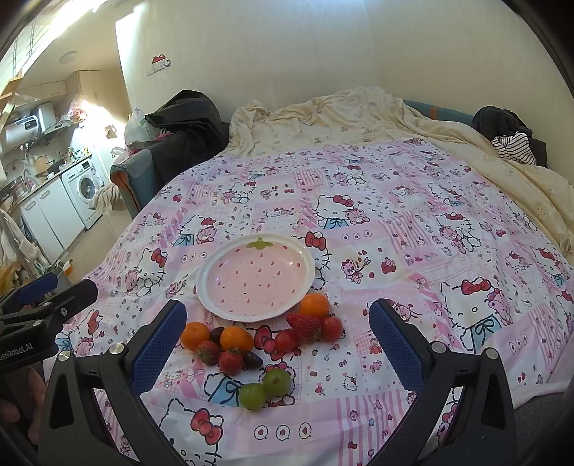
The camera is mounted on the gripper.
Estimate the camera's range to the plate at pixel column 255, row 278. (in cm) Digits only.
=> 38.0
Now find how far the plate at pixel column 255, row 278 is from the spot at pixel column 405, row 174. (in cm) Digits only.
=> 53.0
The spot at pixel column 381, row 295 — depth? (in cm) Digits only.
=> 29.0
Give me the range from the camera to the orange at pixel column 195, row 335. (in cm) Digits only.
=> 26.0
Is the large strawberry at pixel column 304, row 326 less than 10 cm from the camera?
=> No.
